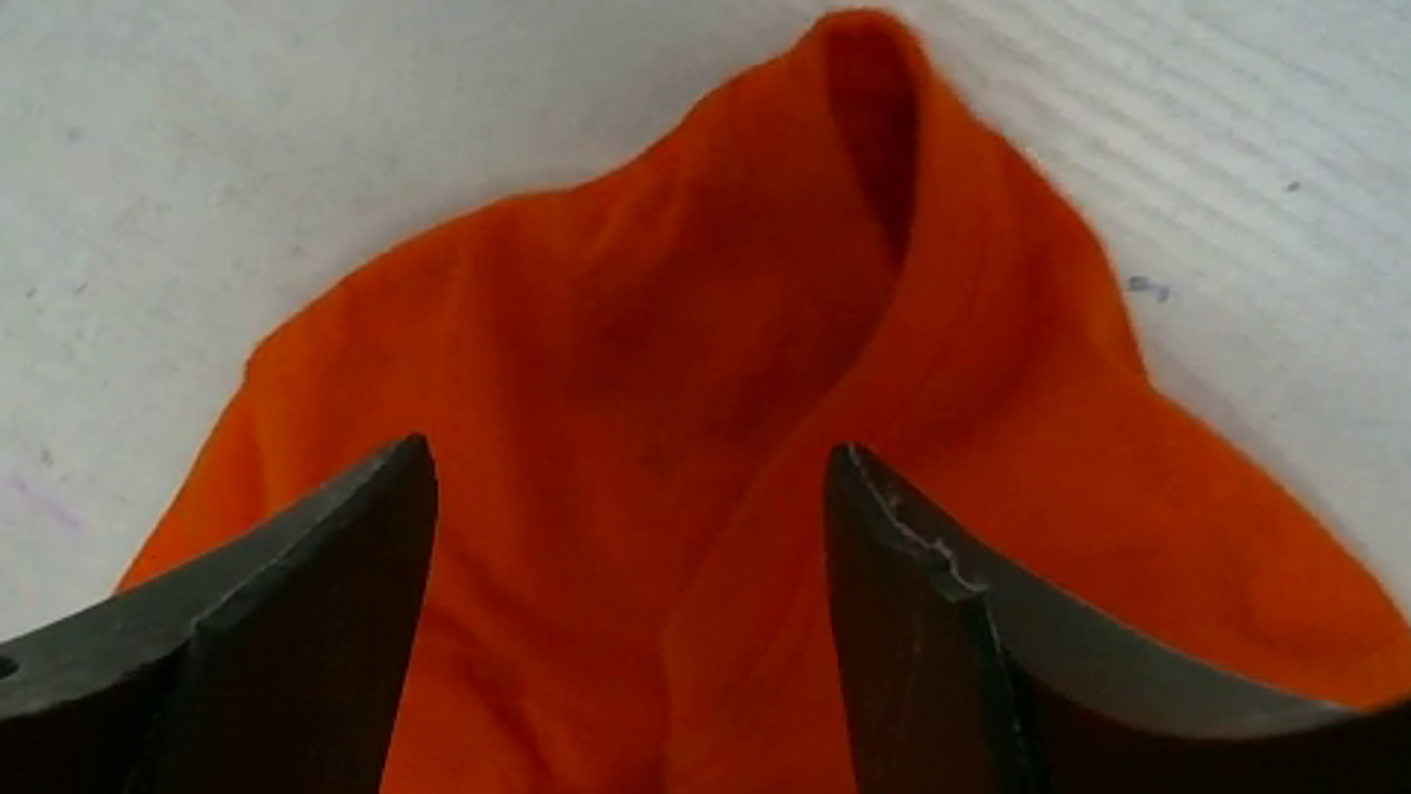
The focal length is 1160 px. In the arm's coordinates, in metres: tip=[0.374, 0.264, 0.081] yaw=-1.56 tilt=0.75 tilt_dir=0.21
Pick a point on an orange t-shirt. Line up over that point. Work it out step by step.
Orange t-shirt: at (704, 383)
Where the gripper would land: (694, 387)
Gap right in the picture ≈ 0.001 m
Gap up in the picture ≈ 0.000 m
Picture right, in the arm's axes = (cos(yaw), sin(yaw)) = (cos(-1.56), sin(-1.56)) = (0.011, -1.000)
Picture up, in the arm's axes = (-sin(yaw), cos(yaw)) = (1.000, 0.011)
Move = gap right × picture right + gap up × picture up = 0.001 × (0.011, -1.000) + 0.000 × (1.000, 0.011) = (0.000, -0.001) m
Goal = tip + move = (0.374, 0.264) + (0.000, -0.001) = (0.374, 0.263) m
Length of the move = √(0.000² + (-0.001)²) = 0.001 m
Lined up before the move (within 0.02 m)? 0.001 < 0.02, so yes
